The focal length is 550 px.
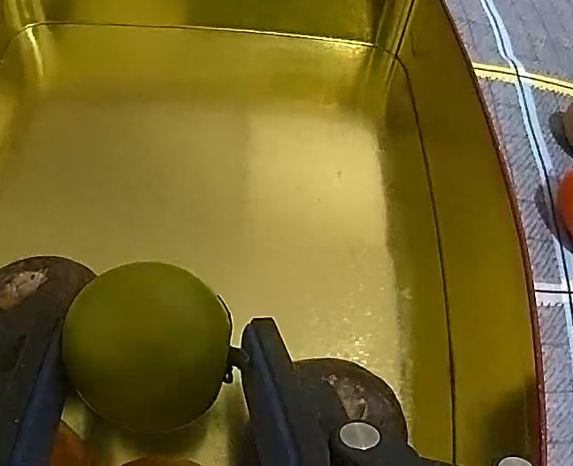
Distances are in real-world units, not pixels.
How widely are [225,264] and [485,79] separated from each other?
0.154 m

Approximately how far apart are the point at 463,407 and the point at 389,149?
9.9 centimetres

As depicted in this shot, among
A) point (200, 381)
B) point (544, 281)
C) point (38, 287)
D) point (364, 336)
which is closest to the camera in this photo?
point (200, 381)

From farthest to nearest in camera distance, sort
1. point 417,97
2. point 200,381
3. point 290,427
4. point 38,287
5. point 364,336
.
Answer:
point 417,97 → point 364,336 → point 38,287 → point 200,381 → point 290,427

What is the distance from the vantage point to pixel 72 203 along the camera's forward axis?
172 mm

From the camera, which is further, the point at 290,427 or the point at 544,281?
the point at 544,281

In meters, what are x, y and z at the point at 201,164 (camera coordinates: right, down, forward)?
(-0.030, -0.024, 0.188)

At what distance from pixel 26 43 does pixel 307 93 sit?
0.121 m

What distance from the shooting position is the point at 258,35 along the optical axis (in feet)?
0.737

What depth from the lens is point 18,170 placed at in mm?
174

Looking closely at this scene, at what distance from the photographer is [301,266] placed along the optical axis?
6.86 inches

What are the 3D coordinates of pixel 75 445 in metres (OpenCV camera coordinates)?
(-0.047, 0.051, 0.115)

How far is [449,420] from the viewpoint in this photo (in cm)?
15.4

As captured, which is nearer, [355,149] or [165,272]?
[165,272]

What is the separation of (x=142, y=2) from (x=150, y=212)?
95 millimetres

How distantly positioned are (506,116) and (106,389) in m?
0.201

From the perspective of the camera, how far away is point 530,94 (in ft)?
0.774

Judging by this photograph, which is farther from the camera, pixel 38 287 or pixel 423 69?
pixel 423 69

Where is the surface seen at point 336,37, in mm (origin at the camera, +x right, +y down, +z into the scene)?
(24, -84, 227)

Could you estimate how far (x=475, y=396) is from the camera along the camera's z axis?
0.464 ft

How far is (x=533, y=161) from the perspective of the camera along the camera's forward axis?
0.215 m

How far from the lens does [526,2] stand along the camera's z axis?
0.926 feet

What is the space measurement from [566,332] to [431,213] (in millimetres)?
68
